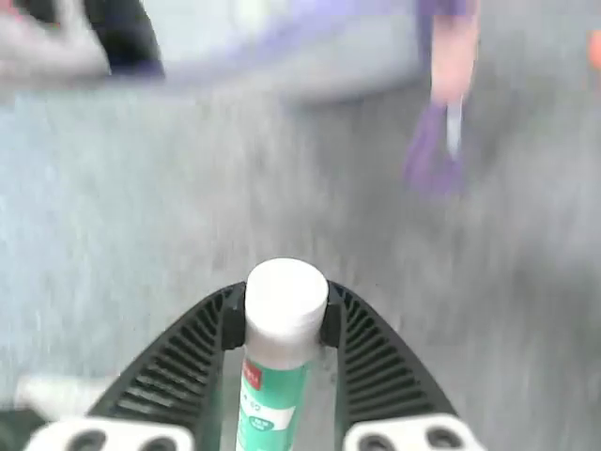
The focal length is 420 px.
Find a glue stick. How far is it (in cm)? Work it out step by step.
Pixel: (286, 290)
Opposite edges: (245, 353), (314, 357)
Apparent span = √((314 − 245)² + (357 − 353)²) = 69 px
True span ≈ 2.0 cm
Depth = focal length × true span / apparent span = 420 × 2.0 / 69 = 12.2 cm
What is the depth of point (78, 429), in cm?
7.0
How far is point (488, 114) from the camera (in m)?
0.29
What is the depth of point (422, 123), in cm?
30.2
